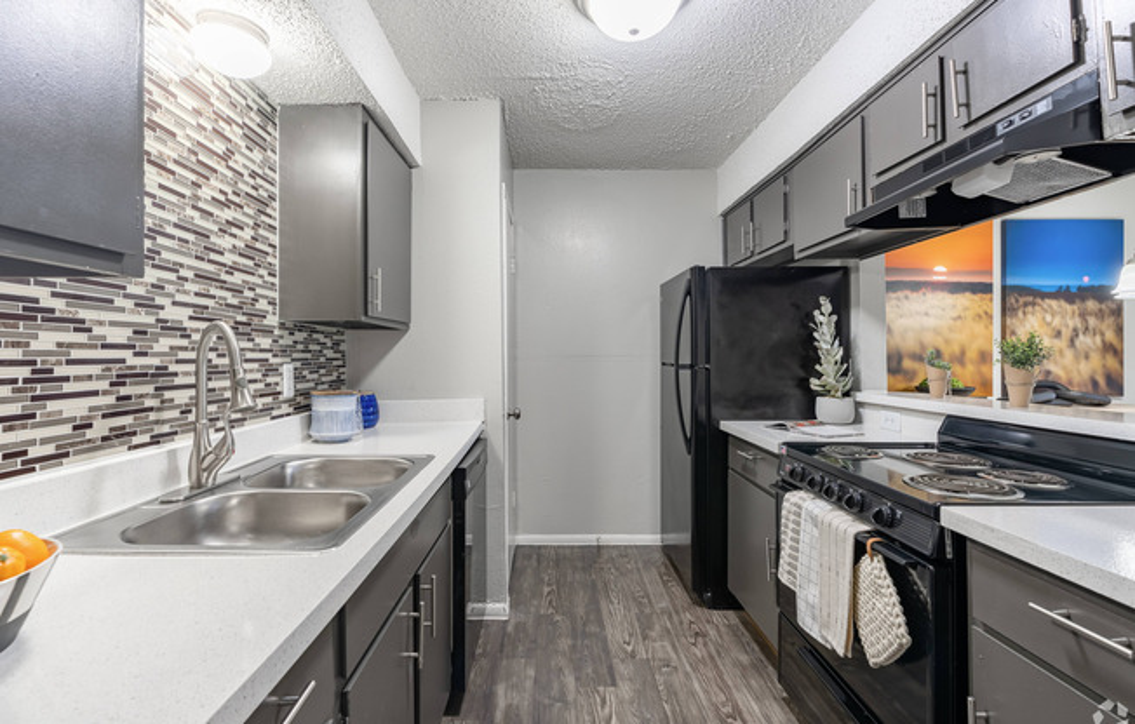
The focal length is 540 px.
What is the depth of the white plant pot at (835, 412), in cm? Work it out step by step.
Opposite edges: (814, 410), (856, 410)
Actual size ≈ 18.7 cm
Apparent size = 856 − 814 = 42 px
Depth = focal length × actual size ÷ apparent size = 540 × 18.7 ÷ 42 = 240.4 cm
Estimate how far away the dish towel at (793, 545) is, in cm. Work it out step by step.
Opposite edges: (800, 490), (784, 584)
Actual size ≈ 30.8 cm
Apparent size = √((800 − 784)² + (584 − 490)²) = 95 px
Depth = focal length × actual size ÷ apparent size = 540 × 30.8 ÷ 95 = 175.1 cm
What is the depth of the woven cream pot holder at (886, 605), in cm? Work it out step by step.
Opposite edges: (867, 542), (901, 656)
Actual size ≈ 28.8 cm
Apparent size = √((901 − 867)² + (656 − 542)²) = 119 px
Depth = focal length × actual size ÷ apparent size = 540 × 28.8 ÷ 119 = 130.7 cm
